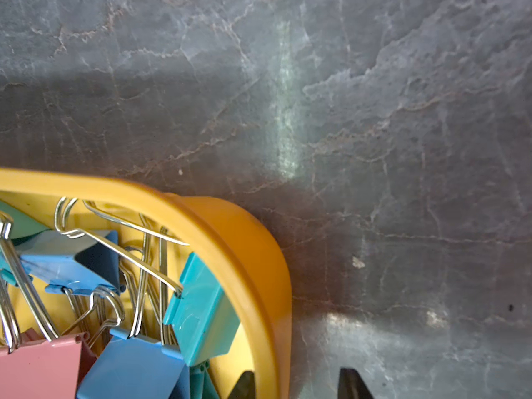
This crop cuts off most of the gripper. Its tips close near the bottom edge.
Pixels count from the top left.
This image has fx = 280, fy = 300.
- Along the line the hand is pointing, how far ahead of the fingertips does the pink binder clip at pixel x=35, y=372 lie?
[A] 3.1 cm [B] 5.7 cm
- [A] 3.1 cm
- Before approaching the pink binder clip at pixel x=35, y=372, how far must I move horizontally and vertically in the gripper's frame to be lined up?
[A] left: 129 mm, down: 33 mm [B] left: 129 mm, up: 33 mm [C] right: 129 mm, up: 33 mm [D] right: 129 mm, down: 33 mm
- [A] left: 129 mm, down: 33 mm
